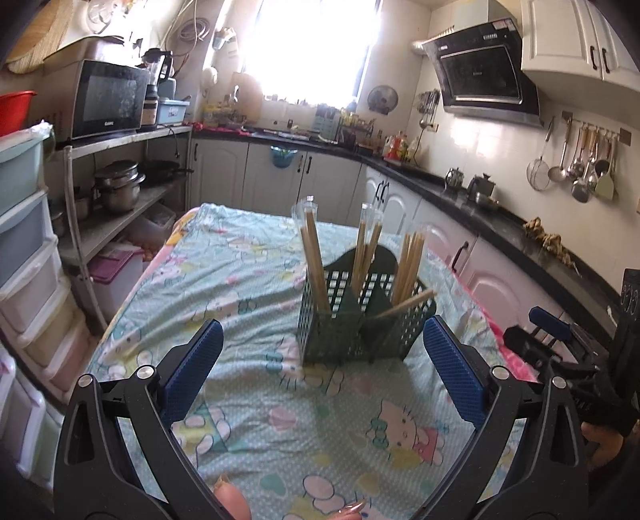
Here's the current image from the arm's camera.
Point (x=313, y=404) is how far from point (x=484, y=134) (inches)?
~66.2in

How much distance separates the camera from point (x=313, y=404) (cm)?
~26.6cm

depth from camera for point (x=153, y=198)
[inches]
~41.3in

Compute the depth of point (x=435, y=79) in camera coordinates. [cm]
~160.8cm

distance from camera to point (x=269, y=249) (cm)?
~57.0cm

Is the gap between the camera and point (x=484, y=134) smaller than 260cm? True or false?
true

